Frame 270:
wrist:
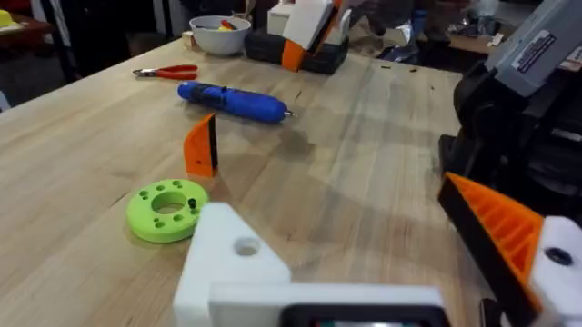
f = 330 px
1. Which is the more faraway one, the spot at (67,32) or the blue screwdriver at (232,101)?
spot at (67,32)
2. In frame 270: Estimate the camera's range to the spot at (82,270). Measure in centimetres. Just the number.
32.1
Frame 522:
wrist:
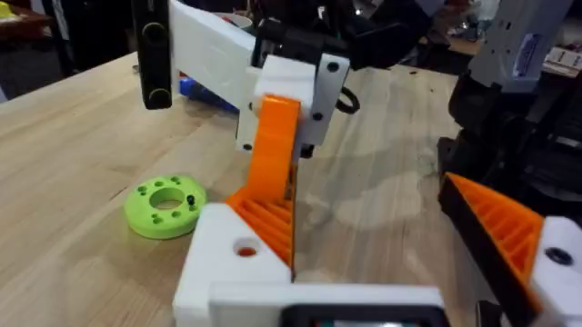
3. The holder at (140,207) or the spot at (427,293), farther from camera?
holder at (140,207)
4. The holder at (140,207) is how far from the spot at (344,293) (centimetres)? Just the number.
31.3
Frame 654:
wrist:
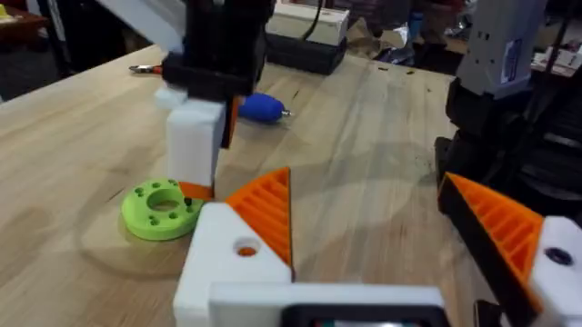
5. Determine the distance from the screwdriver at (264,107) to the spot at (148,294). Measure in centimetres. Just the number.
34.0
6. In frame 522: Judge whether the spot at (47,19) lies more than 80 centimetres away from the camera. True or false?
True.
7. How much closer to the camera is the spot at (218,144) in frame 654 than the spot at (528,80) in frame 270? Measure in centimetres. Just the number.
8.2
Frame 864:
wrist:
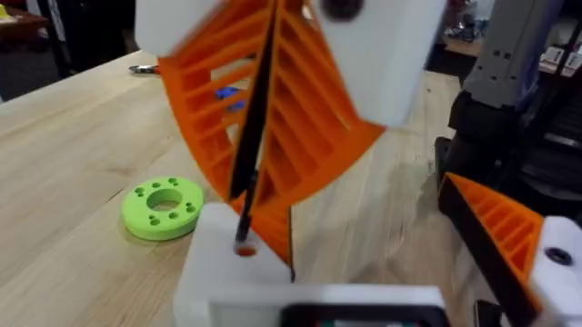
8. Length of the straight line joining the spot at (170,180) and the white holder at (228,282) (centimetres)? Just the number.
31.5
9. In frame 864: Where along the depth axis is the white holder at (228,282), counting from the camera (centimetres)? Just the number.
11.2
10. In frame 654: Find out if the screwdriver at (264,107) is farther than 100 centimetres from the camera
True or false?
False.
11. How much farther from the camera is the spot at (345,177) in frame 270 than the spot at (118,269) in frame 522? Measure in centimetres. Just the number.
15.1
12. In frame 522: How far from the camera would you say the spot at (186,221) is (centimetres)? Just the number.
35.2
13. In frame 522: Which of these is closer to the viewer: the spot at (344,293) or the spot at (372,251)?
spot at (344,293)
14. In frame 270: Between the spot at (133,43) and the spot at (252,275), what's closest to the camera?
spot at (252,275)
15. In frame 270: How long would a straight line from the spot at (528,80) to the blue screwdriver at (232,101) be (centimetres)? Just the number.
41.7
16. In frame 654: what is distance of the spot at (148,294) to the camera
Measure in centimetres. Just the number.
30.0
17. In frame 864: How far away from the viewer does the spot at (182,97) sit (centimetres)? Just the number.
13.7
